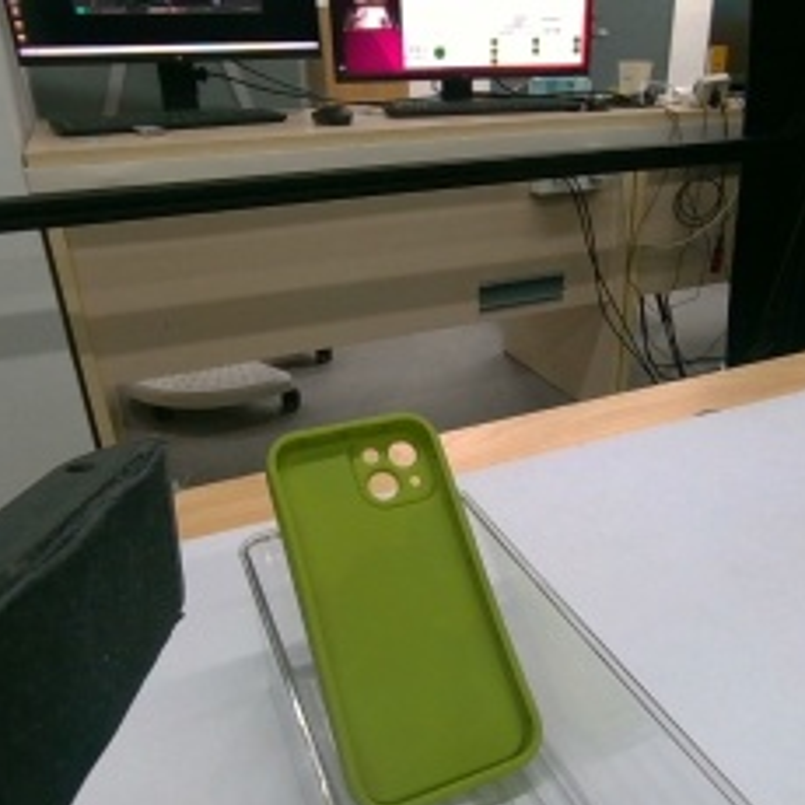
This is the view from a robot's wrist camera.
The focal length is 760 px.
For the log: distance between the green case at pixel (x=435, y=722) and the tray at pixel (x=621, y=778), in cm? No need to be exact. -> 7 cm
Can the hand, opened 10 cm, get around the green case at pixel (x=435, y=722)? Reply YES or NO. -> YES
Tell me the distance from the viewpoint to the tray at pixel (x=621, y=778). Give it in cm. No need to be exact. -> 29 cm
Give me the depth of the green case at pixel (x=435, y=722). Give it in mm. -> 286 mm
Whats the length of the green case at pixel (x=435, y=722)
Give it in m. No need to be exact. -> 0.15 m
